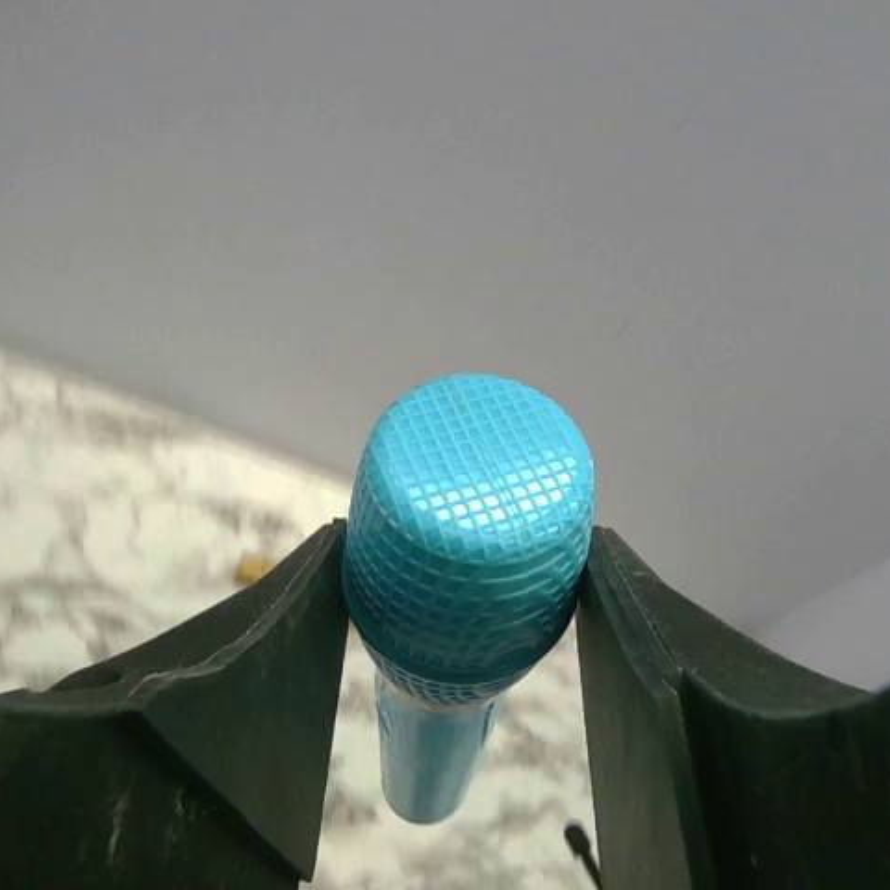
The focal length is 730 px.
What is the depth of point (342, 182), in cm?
56.0
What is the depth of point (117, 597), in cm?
59.3
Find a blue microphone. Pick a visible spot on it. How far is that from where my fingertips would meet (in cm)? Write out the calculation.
Where the fingertips would meet: at (472, 545), depth ≈ 14.9 cm
Blue microphone: at (471, 501), depth ≈ 11.0 cm
Ahead = object depth - fingertip depth = 11.0 - 14.9 = -3.9 cm
Right of the fingertips ≈ 0.2 cm
Down from the fingertips ≈ -1.2 cm
Straight-line distance = √(ahead² + right² + down²) = √((-3.9)² + 0.2² + (-1.2)²) = 4.1 cm
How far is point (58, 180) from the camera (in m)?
0.55
